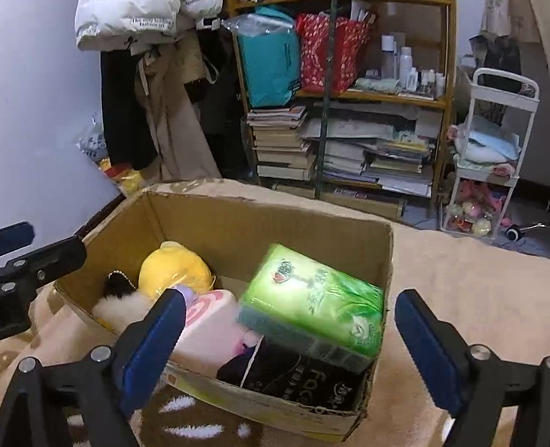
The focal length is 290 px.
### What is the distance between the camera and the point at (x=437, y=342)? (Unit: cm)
7.3 centimetres

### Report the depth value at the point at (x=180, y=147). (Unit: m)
1.042 metres

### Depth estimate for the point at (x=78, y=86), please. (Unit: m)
0.871 metres

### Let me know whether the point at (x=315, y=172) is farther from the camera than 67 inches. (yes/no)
No

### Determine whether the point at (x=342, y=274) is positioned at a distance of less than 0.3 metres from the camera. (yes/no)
Yes

